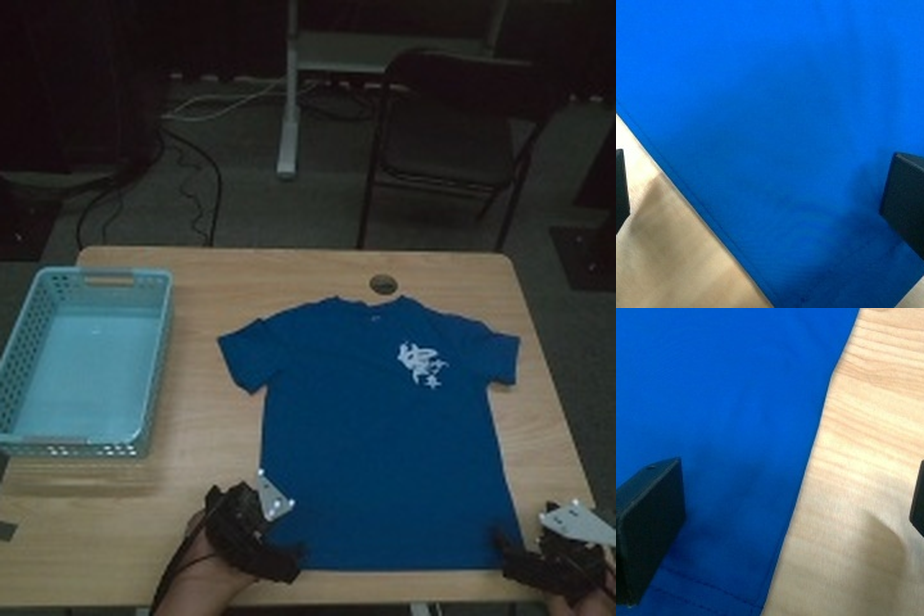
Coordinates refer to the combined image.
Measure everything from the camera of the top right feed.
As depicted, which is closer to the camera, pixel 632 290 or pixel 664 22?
pixel 632 290

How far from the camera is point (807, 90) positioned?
0.106 m

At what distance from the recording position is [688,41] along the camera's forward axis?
4.20 inches

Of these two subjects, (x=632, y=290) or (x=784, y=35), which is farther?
(x=784, y=35)

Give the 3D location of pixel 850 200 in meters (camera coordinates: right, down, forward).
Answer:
(0.026, 0.015, 0.097)

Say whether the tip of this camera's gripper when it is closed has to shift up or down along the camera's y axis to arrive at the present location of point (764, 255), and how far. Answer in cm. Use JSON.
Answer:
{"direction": "down", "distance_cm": 2.4}

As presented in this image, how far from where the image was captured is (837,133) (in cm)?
10.2

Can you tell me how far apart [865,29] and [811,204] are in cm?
7.3

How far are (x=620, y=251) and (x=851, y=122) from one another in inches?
3.69

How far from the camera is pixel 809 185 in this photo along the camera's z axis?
0.096 metres

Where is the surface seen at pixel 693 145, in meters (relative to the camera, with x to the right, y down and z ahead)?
(-0.027, -0.003, 0.096)

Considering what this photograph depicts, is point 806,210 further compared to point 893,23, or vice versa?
point 893,23

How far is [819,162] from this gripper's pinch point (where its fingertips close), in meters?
0.028

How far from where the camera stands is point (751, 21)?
112mm

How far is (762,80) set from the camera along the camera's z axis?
0.105 meters

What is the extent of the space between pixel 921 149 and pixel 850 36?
5.0cm

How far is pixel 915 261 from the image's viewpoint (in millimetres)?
92

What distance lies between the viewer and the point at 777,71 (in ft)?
0.349

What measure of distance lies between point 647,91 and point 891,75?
92 mm

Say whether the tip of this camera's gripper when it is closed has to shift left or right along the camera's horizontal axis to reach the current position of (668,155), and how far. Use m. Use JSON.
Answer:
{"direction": "left", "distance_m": 0.028}

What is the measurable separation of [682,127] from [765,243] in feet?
0.160

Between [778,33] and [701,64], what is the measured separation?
0.107ft

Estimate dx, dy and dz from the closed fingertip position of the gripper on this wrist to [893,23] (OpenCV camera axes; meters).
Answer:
(0.055, -0.059, 0.004)

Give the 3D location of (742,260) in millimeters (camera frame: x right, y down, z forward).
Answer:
(-9, 34, 89)

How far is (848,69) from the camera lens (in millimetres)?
110
